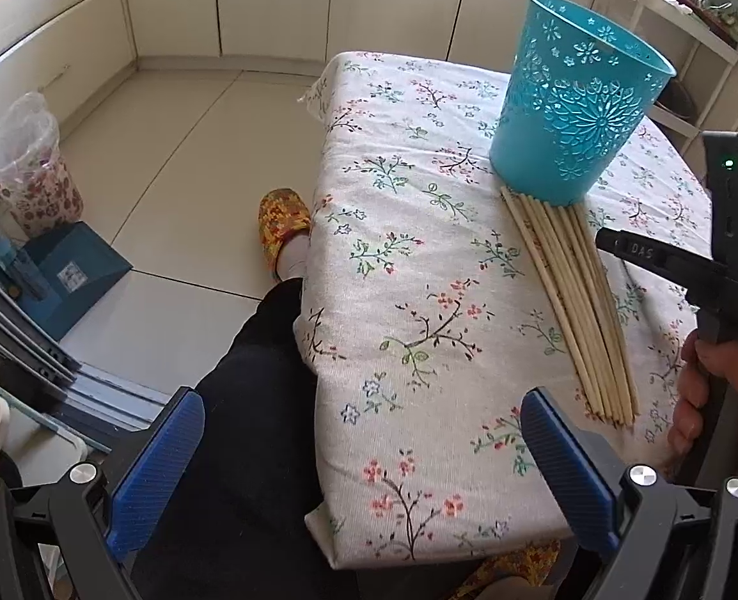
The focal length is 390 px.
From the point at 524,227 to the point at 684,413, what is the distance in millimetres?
187

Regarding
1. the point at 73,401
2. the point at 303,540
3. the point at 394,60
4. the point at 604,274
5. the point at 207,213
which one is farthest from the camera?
the point at 207,213

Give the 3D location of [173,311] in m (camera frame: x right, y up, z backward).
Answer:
(-0.374, -0.025, -0.692)

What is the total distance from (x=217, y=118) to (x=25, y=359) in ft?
2.79

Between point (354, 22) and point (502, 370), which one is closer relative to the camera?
point (502, 370)

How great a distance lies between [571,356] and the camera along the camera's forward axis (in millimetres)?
239

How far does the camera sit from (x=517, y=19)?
2.800 ft

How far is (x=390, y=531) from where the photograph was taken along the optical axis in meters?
0.17

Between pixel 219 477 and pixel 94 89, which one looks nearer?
pixel 219 477

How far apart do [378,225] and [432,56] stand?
1.02 m

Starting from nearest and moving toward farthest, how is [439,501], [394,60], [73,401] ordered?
1. [439,501]
2. [394,60]
3. [73,401]

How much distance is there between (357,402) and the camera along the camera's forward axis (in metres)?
0.21

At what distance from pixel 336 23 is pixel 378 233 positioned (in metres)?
1.04

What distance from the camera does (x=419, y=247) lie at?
0.27 metres

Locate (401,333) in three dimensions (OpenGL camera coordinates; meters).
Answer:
(0.019, -0.020, -0.232)

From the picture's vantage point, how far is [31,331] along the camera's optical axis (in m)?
0.45

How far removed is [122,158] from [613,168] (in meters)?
1.13

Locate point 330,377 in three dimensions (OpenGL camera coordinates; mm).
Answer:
(-21, -43, -213)

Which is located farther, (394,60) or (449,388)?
(394,60)

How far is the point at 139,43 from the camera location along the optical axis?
1.01 m

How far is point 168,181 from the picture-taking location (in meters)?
0.86

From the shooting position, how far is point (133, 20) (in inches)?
36.50

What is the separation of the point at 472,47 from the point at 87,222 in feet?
3.81
